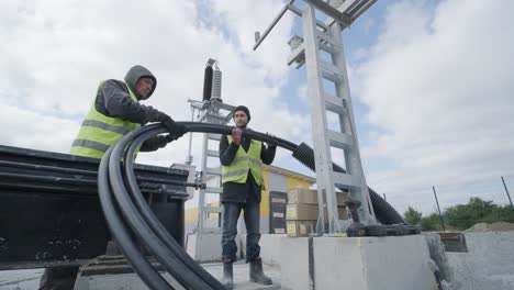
checking depth order, the surface at x=122, y=225 or the dark hood over head nearer the camera? -> surface at x=122, y=225
Who's farther from the camera here, the surface at x=91, y=129 or the surface at x=242, y=191? -> surface at x=242, y=191
Is the surface at x=343, y=21 out past 7 meters from the camera? -> No
I need the actual distance from the surface at x=343, y=21 to the dark hood over head @ x=136, y=76, not the on-screen one. (Unit: m) Digits only. -> 1.93
